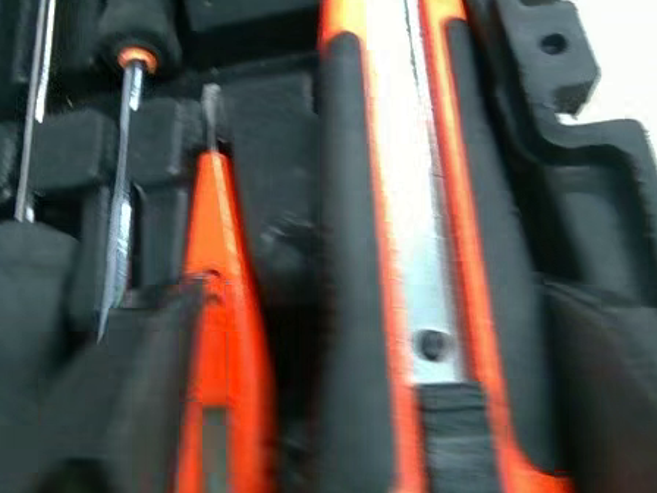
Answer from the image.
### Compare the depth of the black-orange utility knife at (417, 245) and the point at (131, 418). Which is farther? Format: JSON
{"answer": "black-orange utility knife at (417, 245)"}

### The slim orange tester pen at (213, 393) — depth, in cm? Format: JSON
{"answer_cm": 10}

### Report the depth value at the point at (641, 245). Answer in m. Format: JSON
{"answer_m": 0.10}

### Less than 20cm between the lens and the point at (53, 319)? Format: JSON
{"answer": true}

